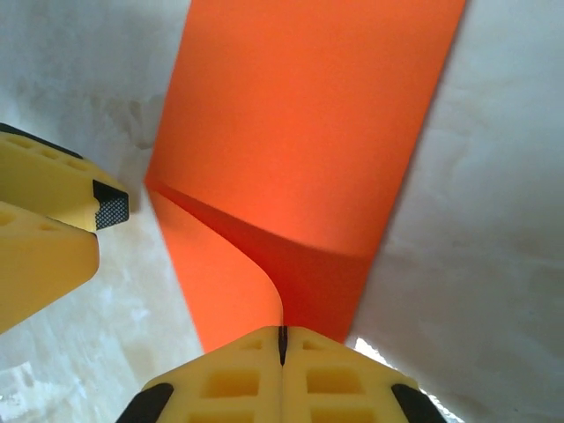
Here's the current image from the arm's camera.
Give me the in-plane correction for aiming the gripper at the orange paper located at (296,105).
Shift 0.2 inches to the right and 2.2 inches up.
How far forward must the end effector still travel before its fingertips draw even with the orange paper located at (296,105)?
1.9 inches.
